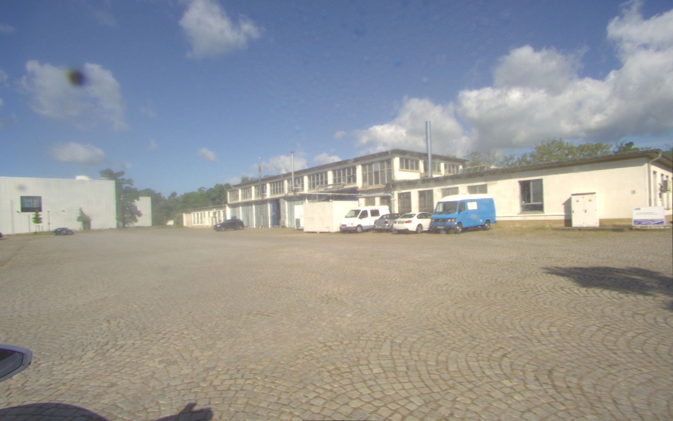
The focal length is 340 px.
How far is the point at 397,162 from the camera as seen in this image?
3369cm

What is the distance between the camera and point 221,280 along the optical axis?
26.8ft

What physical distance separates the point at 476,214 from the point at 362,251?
497 inches

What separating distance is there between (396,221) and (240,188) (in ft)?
139

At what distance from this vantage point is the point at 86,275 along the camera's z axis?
992 centimetres

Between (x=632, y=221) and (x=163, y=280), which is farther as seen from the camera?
(x=632, y=221)

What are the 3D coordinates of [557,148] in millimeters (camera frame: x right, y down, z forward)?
(42723, -12793, 66733)

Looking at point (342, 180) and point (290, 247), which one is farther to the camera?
point (342, 180)

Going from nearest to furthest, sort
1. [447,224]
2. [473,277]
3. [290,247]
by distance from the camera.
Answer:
[473,277]
[290,247]
[447,224]

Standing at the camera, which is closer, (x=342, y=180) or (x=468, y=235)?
(x=468, y=235)

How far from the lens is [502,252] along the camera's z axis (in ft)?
39.7

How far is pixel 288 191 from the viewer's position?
48831 mm

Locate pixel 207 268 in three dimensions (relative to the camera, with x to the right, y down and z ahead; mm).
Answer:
(-3872, 1480, 10282)

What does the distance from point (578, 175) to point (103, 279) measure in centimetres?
2533

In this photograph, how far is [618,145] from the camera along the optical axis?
60193 millimetres

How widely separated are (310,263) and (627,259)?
935 cm

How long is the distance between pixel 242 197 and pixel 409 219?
4292cm

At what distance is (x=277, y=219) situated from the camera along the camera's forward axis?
51.5m

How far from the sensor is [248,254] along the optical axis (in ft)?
45.7

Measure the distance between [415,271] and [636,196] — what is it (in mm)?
18878

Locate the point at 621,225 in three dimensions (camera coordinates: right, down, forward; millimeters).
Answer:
(16798, 494, 20268)

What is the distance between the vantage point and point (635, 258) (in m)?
10.1

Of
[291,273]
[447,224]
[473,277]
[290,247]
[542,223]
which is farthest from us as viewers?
[542,223]
